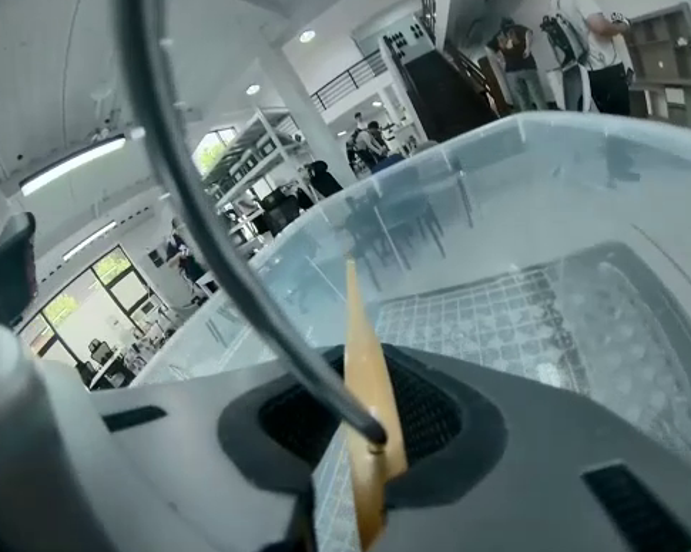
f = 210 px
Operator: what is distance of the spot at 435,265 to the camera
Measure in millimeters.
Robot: Depth: 433 millimeters.
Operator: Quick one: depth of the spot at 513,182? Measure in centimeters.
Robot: Depth: 26.8 centimeters.
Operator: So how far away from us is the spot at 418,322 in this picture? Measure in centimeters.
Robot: About 44.4 centimeters from the camera.
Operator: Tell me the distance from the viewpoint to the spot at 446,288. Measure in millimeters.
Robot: Roughly 458 millimeters.
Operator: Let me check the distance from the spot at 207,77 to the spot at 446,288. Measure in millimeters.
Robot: I'd say 3351 millimeters.
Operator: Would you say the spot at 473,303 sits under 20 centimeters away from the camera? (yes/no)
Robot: no
